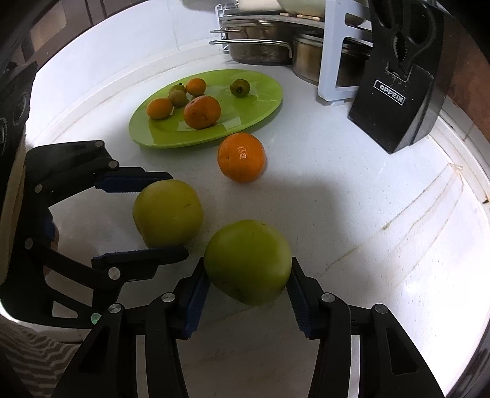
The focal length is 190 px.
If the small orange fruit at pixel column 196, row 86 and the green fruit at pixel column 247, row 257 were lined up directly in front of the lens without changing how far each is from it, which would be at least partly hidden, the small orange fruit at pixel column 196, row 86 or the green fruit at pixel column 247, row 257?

the small orange fruit

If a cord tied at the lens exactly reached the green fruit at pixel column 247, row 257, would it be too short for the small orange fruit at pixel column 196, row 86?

yes

